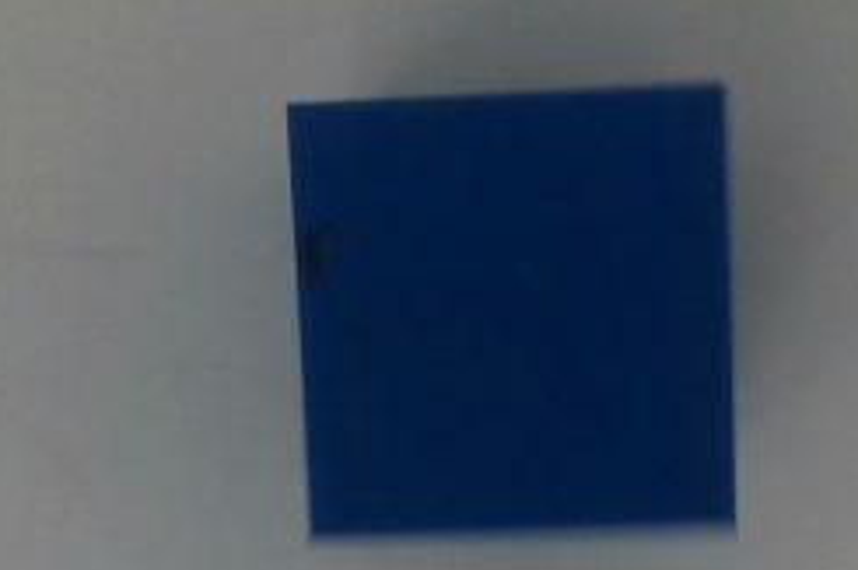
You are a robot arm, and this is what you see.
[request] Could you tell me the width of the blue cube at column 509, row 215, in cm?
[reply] 4.8 centimetres
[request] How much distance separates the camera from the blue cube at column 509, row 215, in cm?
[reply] 17.7 centimetres
